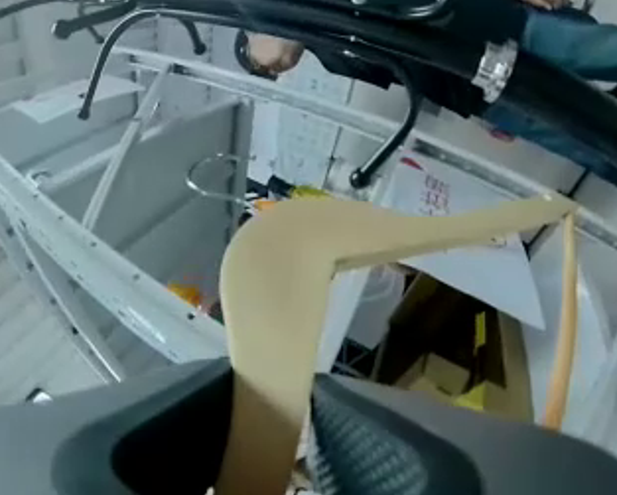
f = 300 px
Checking: how far is the spot at pixel (32, 101) from the spot at pixel (64, 219), in mm?
Answer:
563 millimeters.
Checking: how far is the spot at pixel (489, 60) from the spot at pixel (430, 58), in mm?
Answer:
48 millimeters.
Checking: how far is the spot at pixel (249, 389) from the spot at pixel (138, 350), in mm?
Answer:
852 millimeters.
Please tell me the depth of the spot at pixel (32, 101) as seen from the camera. (in mm)
Answer:
472 millimeters.
From where this photo was taken, how far away is the spot at pixel (430, 58), in mm?
Answer:
211 millimeters.
Does the spot at pixel (138, 350) appear deeper in the image than the spot at pixel (101, 42)?
Answer:
Yes.
